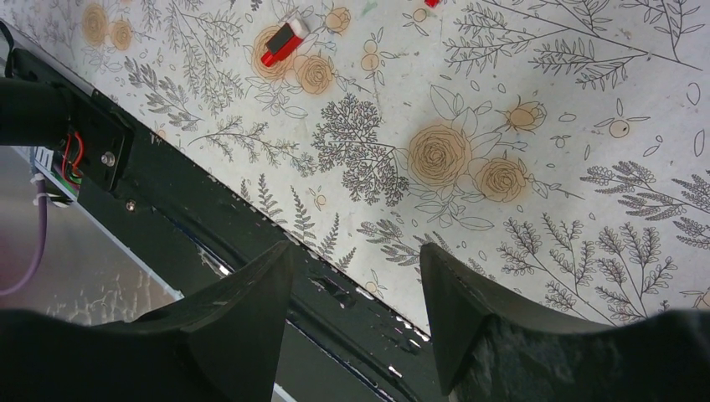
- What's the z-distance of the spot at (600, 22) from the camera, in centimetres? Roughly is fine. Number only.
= 19
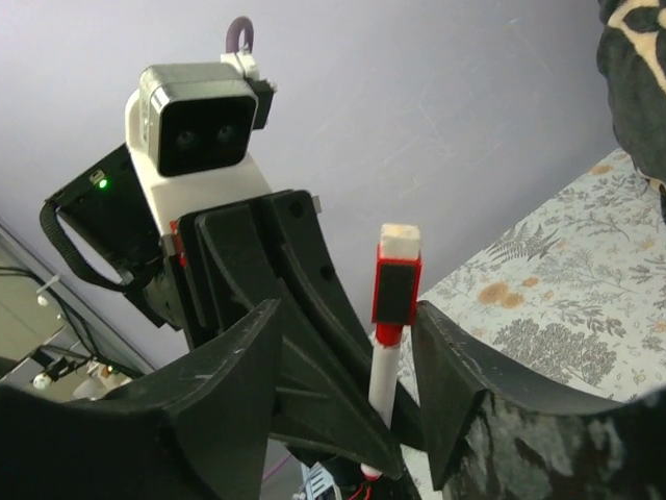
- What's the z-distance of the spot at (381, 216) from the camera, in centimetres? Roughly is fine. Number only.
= 76
